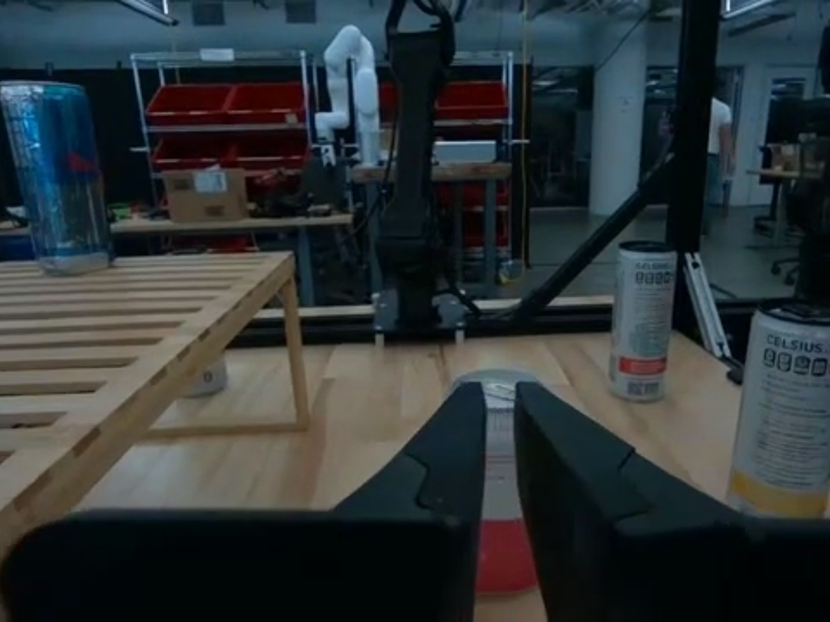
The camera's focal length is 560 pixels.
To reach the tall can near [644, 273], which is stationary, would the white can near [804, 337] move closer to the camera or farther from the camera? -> farther
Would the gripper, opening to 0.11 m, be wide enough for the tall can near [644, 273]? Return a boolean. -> true
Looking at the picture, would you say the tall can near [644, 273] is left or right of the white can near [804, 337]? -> left
